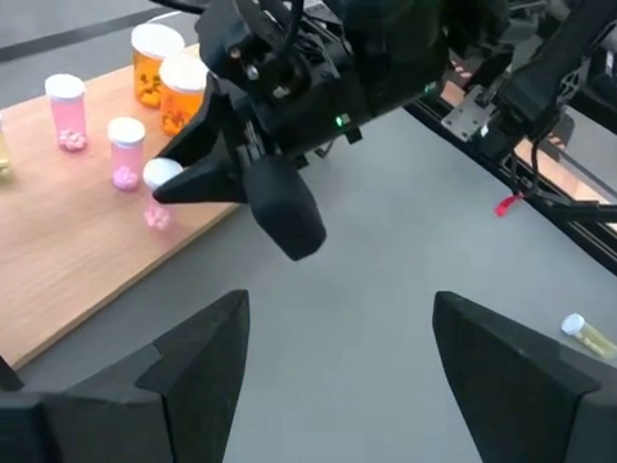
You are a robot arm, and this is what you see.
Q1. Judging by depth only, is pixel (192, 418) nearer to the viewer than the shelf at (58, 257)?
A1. yes

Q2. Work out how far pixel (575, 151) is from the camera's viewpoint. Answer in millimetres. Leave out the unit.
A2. 2778

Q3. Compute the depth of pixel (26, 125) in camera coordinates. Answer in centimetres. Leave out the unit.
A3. 35.3

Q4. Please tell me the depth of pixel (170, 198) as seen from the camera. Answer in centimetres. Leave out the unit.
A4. 28.5

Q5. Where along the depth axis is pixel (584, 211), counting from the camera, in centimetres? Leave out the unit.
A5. 59.8

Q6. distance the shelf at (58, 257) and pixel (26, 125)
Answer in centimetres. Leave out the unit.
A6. 13.5

